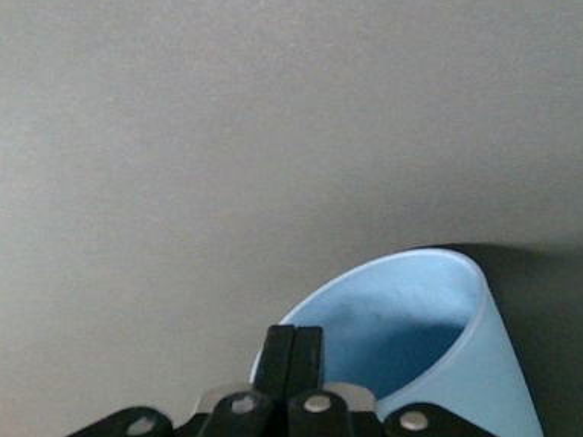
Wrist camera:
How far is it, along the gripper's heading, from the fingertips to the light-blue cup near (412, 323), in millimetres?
46 mm
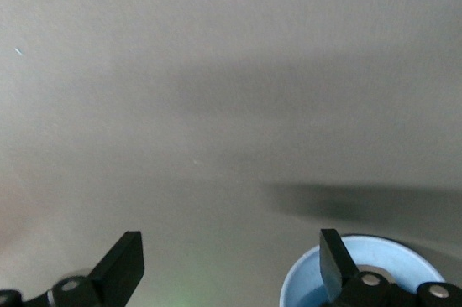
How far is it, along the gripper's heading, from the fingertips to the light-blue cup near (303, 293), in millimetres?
9 mm
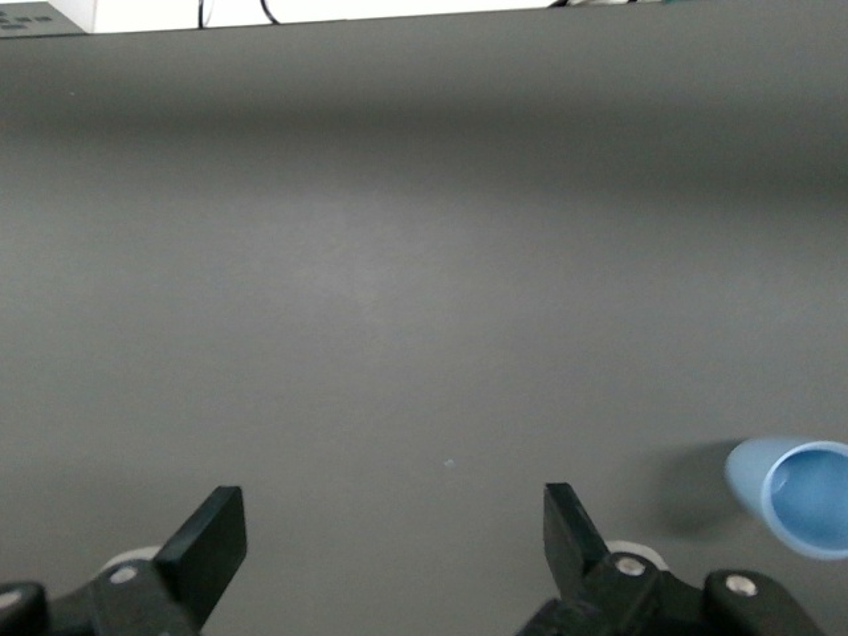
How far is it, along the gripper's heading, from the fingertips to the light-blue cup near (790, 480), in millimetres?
271 mm
